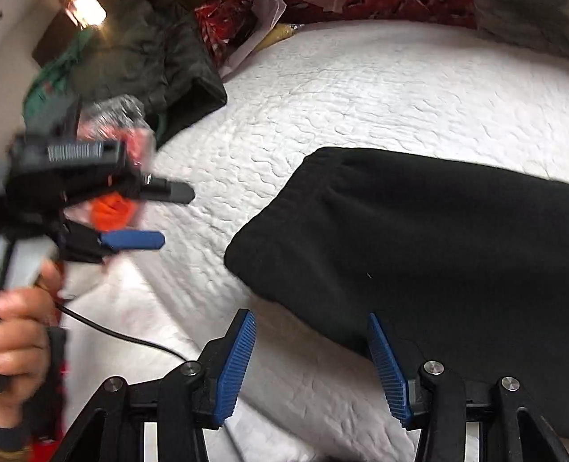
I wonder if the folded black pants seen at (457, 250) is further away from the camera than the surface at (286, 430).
no
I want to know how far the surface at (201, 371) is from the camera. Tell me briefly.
Looks like 7.4 cm.
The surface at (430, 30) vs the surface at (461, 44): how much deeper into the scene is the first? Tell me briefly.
5.8 cm, approximately.
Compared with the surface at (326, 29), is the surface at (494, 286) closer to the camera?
yes
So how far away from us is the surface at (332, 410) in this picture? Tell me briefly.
Somewhere near 15.0 cm.
